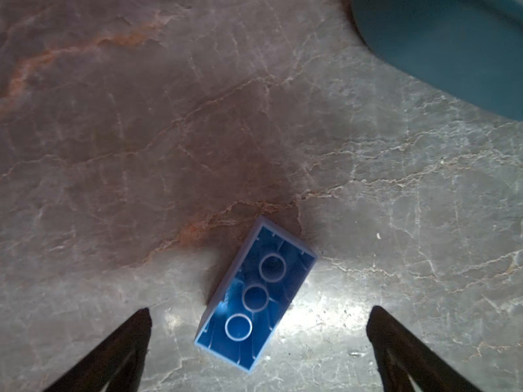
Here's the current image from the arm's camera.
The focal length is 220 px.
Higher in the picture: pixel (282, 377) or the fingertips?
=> The fingertips are higher in the picture.
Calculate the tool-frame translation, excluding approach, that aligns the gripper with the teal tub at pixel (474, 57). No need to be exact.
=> It's 8 cm to the right and 9 cm up.
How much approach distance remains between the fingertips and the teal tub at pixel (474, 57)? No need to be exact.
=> Close to 4 cm.
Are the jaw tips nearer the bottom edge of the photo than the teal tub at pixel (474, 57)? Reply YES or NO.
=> YES.
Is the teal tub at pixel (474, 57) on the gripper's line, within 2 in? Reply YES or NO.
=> NO.
